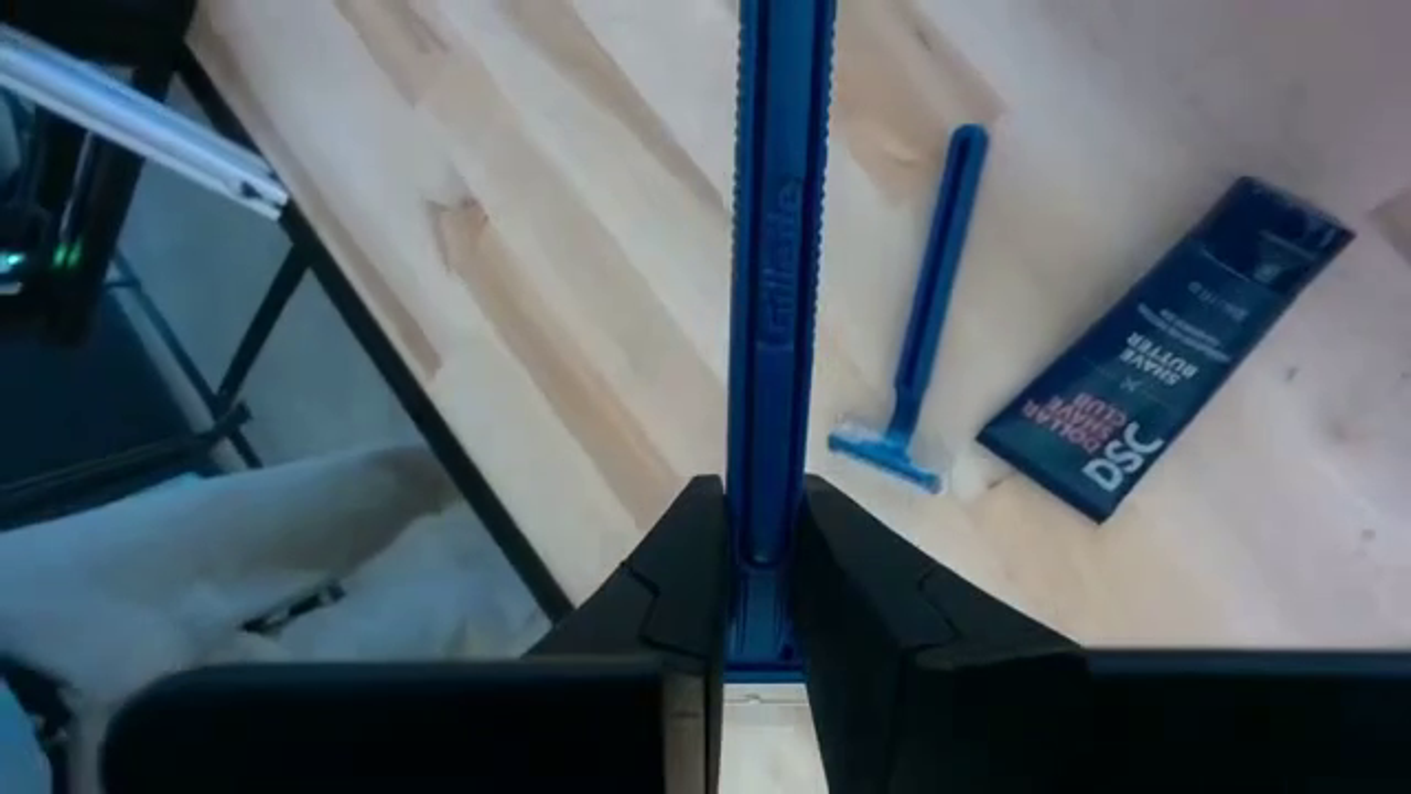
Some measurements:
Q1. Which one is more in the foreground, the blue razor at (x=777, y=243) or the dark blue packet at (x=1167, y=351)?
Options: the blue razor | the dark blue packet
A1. the blue razor

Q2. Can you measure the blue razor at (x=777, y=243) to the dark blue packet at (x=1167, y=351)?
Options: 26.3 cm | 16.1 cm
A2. 16.1 cm

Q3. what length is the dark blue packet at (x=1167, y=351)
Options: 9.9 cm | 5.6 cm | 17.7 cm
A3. 9.9 cm

